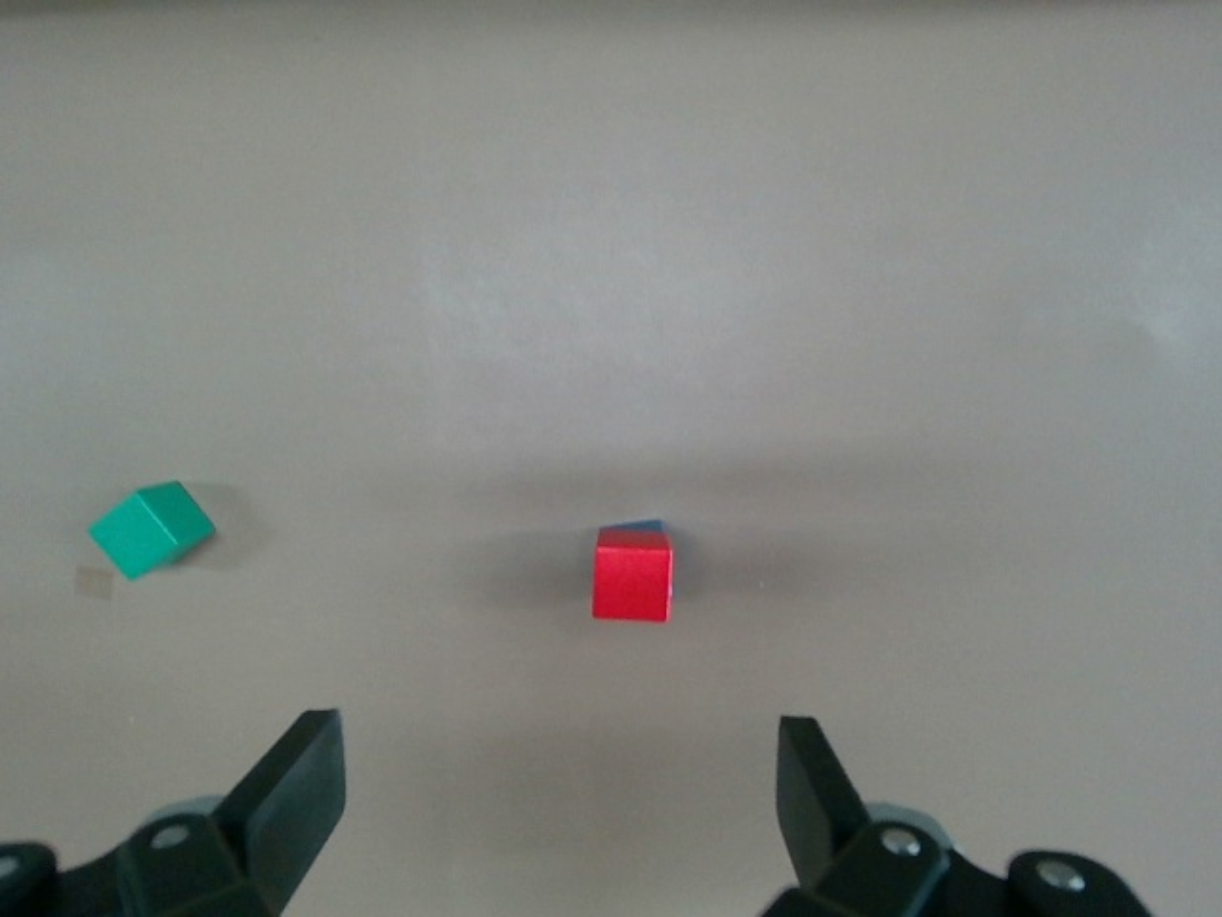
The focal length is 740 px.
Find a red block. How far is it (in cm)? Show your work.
Position in the image: (631, 579)
Opposite edges: (594, 571), (673, 571)
Apparent span = 673 − 594 = 79 px
True span ≈ 5.0 cm
Depth = focal length × true span ÷ apparent span = 740 × 5.0 ÷ 79 = 46.8 cm
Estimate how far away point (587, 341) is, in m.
0.553
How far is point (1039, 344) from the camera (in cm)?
54.9
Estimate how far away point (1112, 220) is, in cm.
53.7
